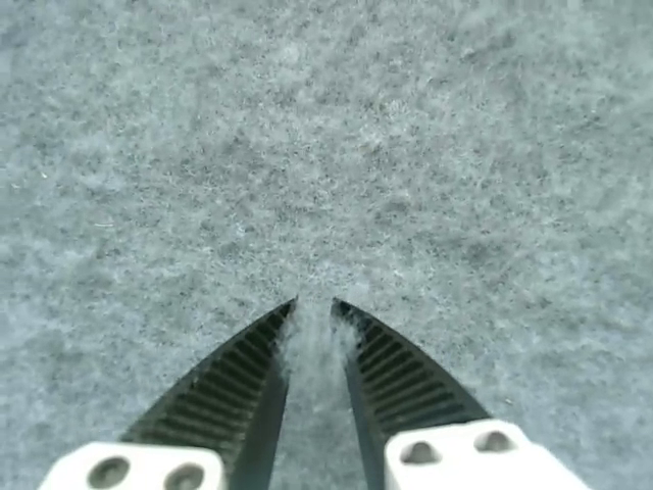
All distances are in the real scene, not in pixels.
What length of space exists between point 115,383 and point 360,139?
104 millimetres

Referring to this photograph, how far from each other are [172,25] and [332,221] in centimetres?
8.2

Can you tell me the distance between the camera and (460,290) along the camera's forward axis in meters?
0.135

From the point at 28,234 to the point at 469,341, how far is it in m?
0.138

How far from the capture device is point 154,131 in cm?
14.5

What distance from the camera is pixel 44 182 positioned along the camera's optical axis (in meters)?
0.146

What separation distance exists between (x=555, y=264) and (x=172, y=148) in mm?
121

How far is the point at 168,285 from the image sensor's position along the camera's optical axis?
140mm

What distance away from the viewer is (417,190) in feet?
0.455

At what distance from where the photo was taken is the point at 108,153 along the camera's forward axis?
0.146 m

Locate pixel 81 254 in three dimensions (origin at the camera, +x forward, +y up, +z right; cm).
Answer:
(14.2, -0.4, -7.5)

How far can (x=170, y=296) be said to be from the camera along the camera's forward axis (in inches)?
5.50

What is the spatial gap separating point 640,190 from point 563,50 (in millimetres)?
48

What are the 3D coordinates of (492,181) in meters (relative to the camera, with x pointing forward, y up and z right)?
(0.138, 0.019, 0.050)

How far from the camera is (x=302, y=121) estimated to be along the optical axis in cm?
14.3

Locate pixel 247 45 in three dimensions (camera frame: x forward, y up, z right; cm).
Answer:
(14.6, 6.3, -2.5)

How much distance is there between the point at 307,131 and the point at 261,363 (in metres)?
0.073

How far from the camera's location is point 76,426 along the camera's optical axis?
0.137 m
